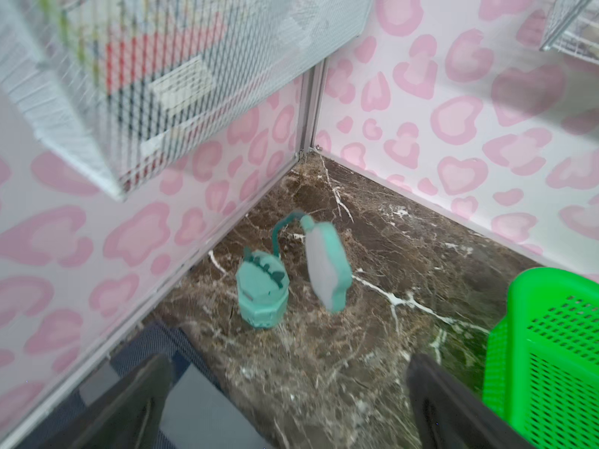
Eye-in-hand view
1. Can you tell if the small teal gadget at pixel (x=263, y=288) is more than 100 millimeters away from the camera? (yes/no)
yes
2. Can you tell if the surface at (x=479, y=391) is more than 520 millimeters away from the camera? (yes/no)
no
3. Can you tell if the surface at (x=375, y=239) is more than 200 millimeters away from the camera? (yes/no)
yes
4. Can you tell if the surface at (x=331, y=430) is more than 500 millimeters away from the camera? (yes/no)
no
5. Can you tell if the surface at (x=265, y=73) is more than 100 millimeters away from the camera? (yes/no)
yes
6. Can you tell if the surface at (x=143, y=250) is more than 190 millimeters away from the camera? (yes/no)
yes
